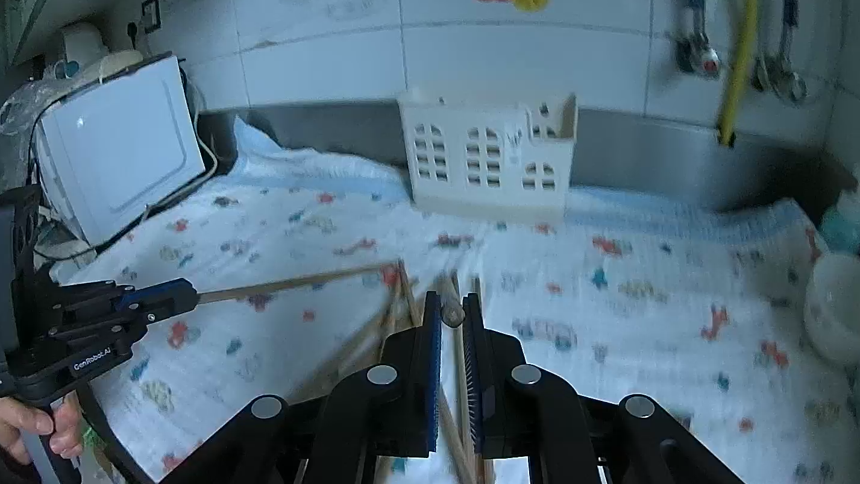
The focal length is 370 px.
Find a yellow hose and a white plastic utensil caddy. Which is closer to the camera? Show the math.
Yellow hose: pixel (737, 66), depth ≈ 33.5 cm
White plastic utensil caddy: pixel (489, 161), depth ≈ 39.6 cm
Depths: 33.5 < 39.6
Closer: yellow hose
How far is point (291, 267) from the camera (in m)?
0.378
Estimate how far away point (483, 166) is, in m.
0.403
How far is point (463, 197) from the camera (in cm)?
43.3
